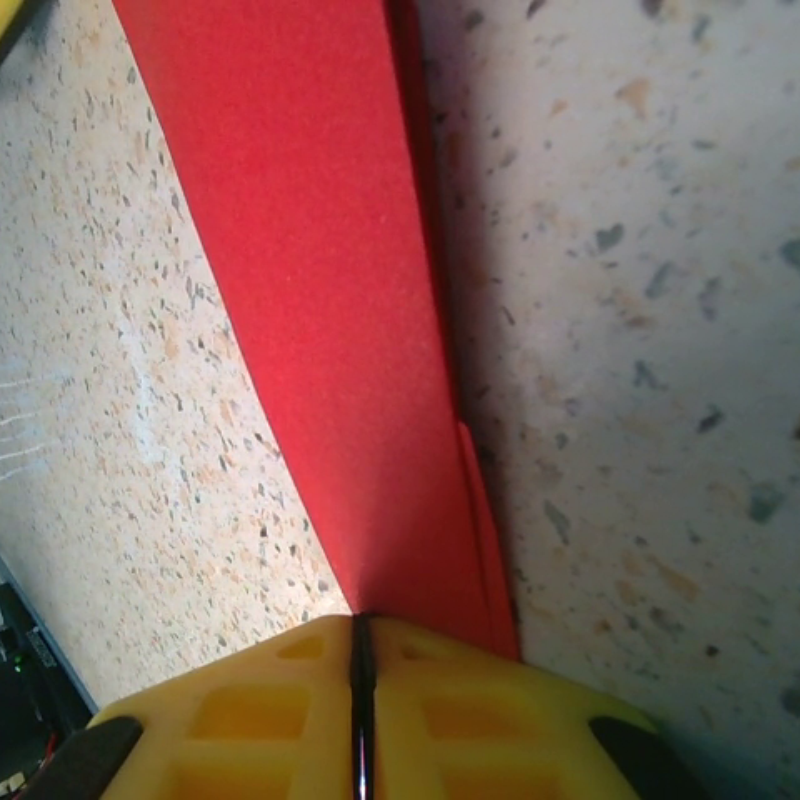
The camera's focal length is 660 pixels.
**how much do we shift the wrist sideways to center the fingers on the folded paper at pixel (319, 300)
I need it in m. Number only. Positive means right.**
-0.006

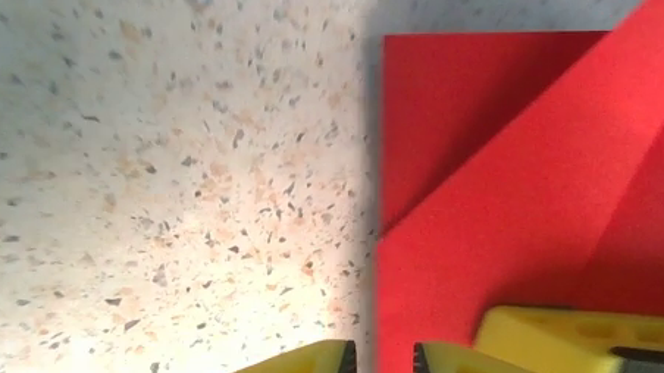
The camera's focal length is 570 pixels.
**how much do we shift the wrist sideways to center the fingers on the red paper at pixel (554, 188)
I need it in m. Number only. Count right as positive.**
0.042

